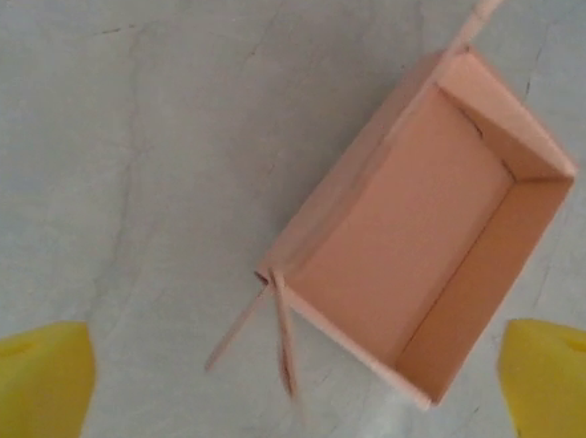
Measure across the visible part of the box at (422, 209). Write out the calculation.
Actual size ≈ 11.0 cm
Edge pixels: (345, 151), (513, 279)
Size in the image = sqrt((513 - 345)^2 + (279 - 151)^2) = 211 px
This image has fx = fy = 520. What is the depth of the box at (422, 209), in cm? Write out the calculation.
Distance = focal length * actual size / size in the image = 520 * 11.0 / 211 = 27.1 cm
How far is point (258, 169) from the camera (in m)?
0.290
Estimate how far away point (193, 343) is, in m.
0.271
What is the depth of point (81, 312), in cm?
26.2
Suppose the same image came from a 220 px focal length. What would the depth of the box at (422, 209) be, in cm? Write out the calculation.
Distance = focal length * actual size / size in the image = 220 * 11.0 / 211 = 11.5 cm
